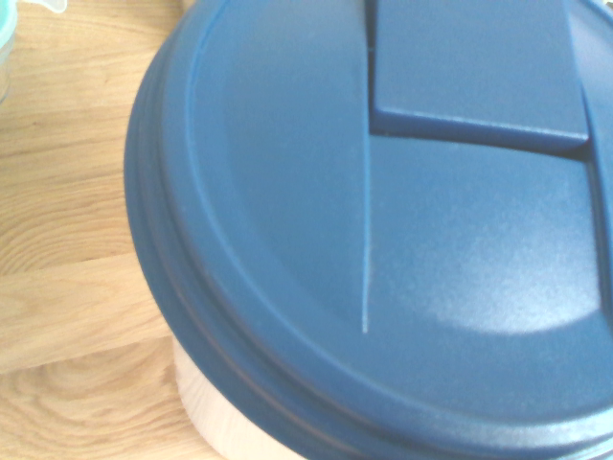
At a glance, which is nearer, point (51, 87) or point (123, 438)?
point (123, 438)

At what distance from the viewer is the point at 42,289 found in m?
0.293

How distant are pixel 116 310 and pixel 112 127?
0.110 meters

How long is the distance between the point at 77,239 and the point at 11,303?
0.044 metres

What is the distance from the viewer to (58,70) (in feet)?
1.144

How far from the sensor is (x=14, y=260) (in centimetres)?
29.7

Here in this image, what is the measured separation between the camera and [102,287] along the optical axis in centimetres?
29.9

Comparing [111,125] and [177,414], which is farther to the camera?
[111,125]

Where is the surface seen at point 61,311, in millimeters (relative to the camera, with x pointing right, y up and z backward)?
(-122, -43, -290)

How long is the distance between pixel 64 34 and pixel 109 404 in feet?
0.742

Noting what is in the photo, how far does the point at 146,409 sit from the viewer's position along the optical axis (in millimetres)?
279

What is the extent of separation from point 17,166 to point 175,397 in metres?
0.153

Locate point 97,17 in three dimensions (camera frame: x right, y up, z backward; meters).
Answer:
(-0.133, 0.131, -0.370)

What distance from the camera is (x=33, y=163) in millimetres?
321

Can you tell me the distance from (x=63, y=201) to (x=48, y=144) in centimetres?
3.8

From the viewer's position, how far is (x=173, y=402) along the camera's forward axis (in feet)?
0.926

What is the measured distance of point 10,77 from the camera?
0.337 metres

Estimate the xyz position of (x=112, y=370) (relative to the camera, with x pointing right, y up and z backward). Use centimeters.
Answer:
(-9.5, -7.1, -28.3)

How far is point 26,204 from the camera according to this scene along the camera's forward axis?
0.310 meters

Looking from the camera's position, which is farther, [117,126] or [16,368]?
[117,126]

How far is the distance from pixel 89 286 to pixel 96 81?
129 millimetres
